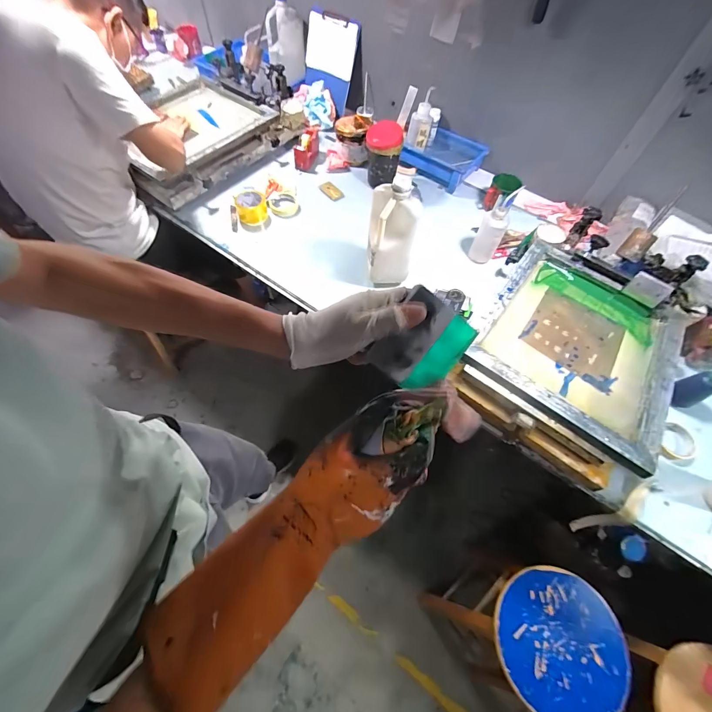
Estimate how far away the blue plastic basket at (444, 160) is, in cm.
124.2
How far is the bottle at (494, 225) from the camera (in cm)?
98.8
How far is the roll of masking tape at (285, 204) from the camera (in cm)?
114.6
